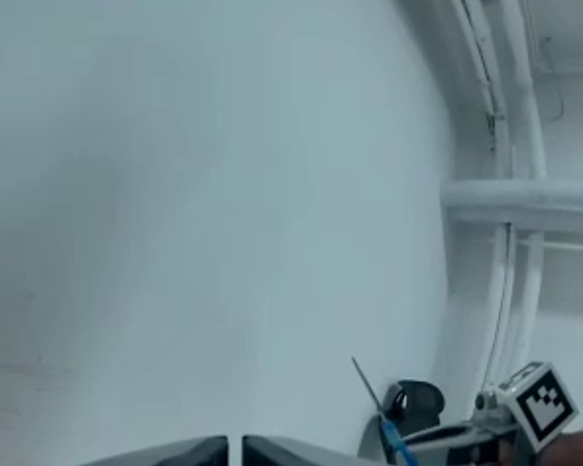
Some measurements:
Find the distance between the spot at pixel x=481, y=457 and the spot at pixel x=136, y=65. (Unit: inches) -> The distance is about 26.5in.
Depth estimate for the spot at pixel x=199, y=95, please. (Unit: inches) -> Approximately 19.4in.
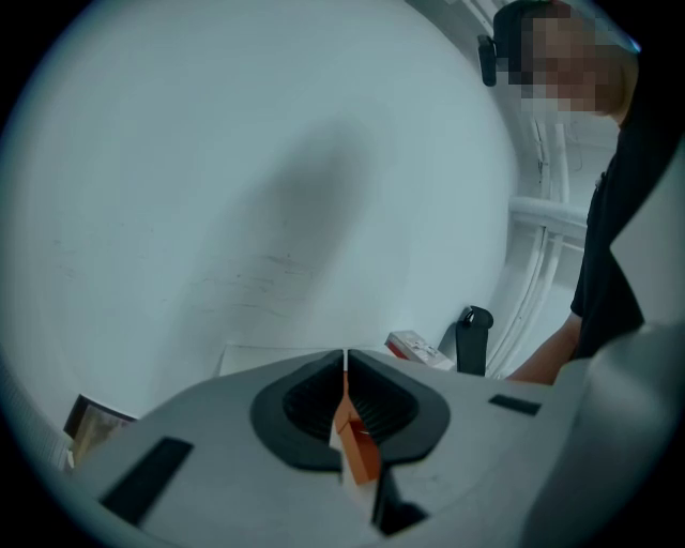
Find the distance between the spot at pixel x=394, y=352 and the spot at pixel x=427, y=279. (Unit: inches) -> The distance is about 14.3in.
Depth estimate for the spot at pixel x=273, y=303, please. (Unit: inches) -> Approximately 17.2in.
